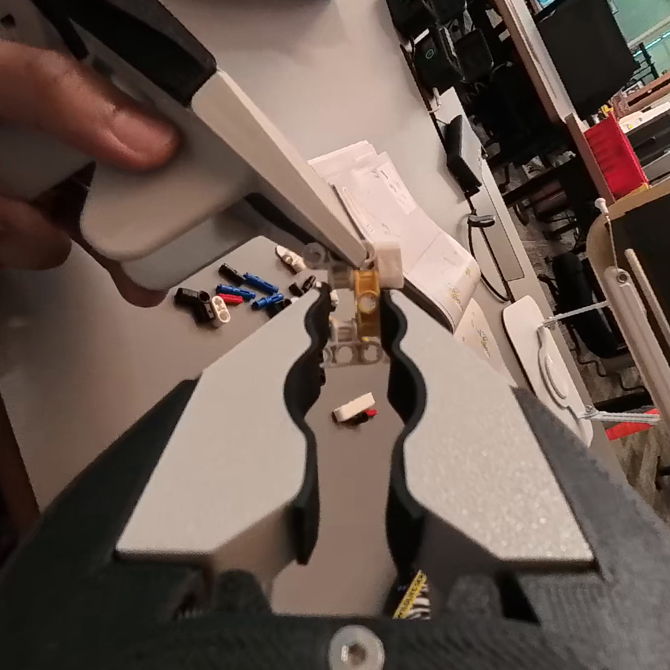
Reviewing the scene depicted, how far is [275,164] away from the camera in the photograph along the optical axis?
13.1 centimetres

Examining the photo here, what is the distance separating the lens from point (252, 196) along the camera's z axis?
15.8 cm

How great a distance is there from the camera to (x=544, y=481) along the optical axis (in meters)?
0.07

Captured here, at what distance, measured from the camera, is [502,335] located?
56.0cm

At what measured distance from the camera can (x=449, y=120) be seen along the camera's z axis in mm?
719

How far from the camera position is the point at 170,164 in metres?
0.14

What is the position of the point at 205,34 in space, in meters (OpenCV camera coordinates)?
(-0.092, -0.217, 0.342)

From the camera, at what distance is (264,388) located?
3.67 inches

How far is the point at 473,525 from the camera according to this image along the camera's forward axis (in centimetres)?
6.7

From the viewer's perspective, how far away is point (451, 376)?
9.5 centimetres

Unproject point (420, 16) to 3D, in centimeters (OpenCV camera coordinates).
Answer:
(12.4, -45.3, 65.8)

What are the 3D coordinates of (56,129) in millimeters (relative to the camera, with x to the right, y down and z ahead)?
(-71, -53, 124)
